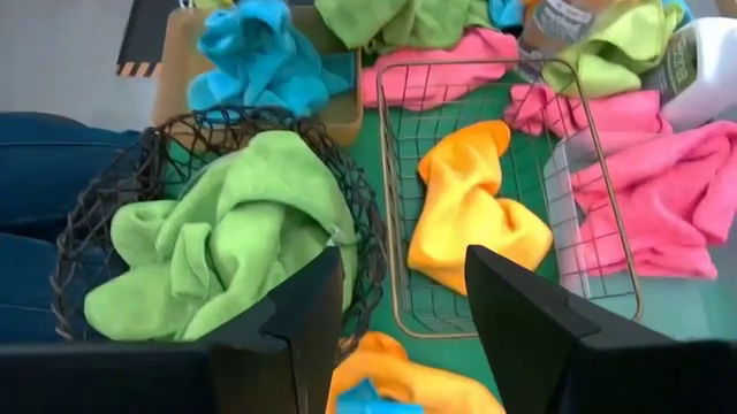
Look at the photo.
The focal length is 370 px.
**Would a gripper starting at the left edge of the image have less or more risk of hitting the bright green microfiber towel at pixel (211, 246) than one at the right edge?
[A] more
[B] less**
[A] more

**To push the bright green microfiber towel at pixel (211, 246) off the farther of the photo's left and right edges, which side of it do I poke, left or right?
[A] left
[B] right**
[A] left

